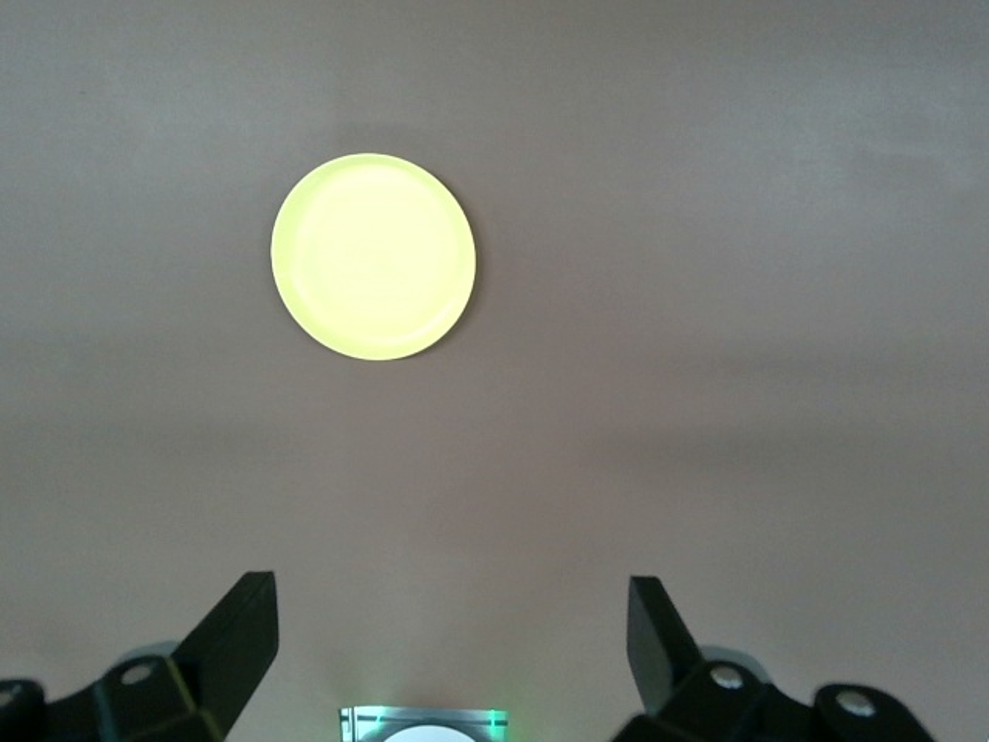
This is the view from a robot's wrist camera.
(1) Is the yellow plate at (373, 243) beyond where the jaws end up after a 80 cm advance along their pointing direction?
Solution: nope
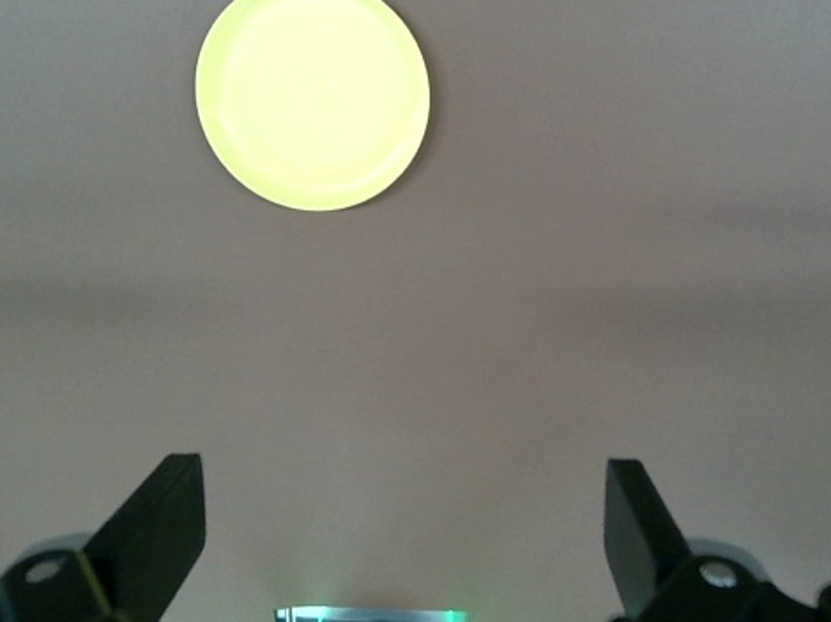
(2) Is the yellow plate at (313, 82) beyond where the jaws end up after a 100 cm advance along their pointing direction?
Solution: nope
